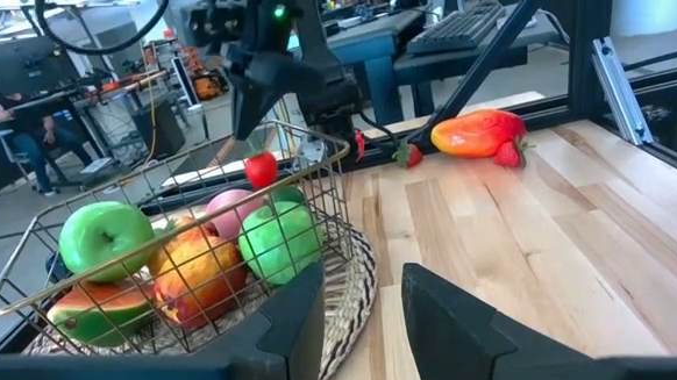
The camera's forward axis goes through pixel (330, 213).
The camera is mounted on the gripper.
[request] Taking the point where the gripper's fingers meet when closed as the origin, give the x, y, z location of the orange-red toy pepper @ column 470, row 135 in m along the camera axes, x right, y down, z forward.
[reply] (0.177, -0.123, 0.391)
